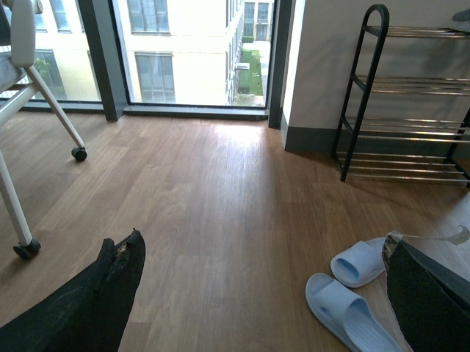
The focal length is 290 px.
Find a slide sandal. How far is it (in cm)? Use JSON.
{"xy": [340, 309], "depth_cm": 59.6}
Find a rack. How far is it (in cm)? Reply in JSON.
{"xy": [441, 168], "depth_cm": 116.4}
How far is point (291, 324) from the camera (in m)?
0.62
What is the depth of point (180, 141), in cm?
132.5
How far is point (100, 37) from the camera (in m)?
1.33
